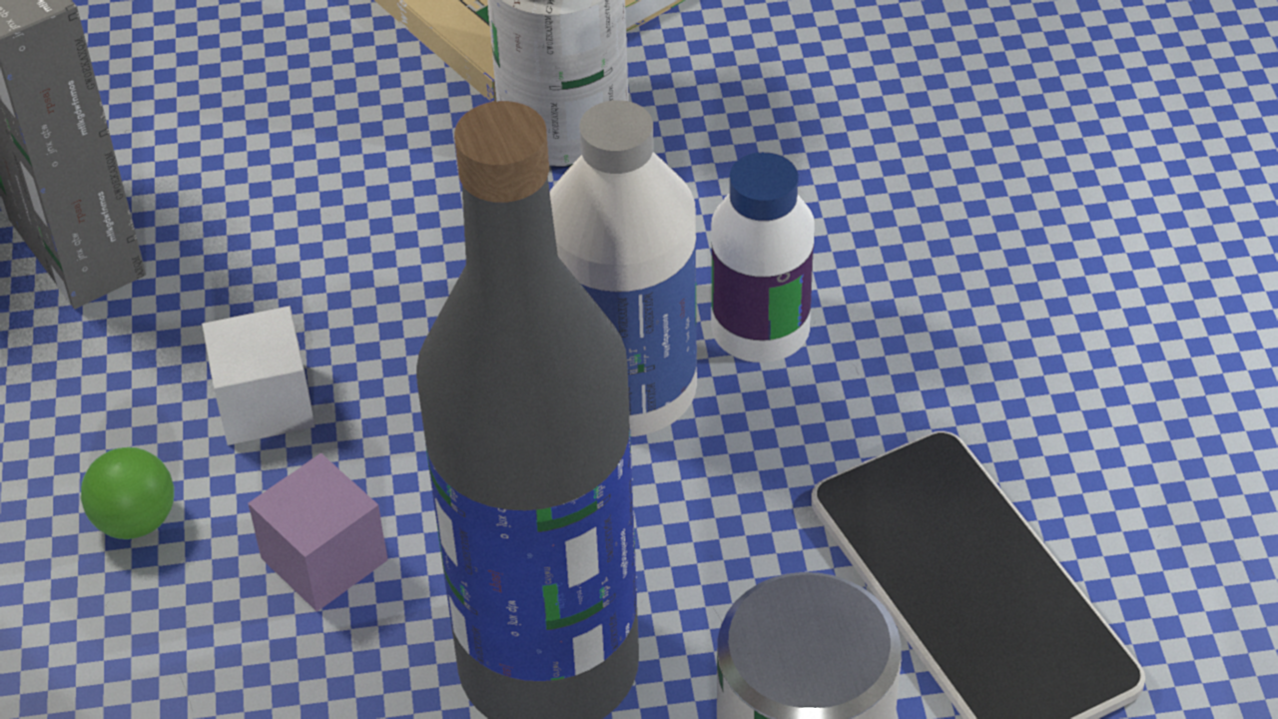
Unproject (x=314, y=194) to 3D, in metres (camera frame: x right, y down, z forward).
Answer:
(-0.160, -0.082, 1.194)

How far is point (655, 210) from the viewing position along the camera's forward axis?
1.001 meters

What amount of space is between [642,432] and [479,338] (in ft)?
0.872

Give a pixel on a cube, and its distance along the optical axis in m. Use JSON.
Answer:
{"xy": [319, 531], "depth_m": 1.008}

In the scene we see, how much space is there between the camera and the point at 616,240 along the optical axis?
1.000m

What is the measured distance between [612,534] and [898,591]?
0.541 ft

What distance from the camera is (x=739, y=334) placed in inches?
43.47

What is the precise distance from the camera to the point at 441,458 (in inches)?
34.34

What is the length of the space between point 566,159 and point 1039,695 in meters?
0.372

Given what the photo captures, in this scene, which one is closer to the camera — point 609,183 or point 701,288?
point 609,183

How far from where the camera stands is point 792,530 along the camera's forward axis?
3.448 feet

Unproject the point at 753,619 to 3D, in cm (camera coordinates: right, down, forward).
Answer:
(4.1, 9.4, 87.3)

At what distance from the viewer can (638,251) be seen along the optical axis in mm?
1002

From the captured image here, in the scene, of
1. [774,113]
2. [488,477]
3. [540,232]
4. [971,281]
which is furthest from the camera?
[774,113]

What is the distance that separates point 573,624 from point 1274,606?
1.003ft

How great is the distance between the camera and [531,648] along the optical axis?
93.8 centimetres

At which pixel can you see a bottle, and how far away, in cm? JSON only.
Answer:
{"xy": [762, 261], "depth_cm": 106.4}

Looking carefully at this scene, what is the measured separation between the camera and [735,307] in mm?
1092

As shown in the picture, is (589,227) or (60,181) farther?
(60,181)
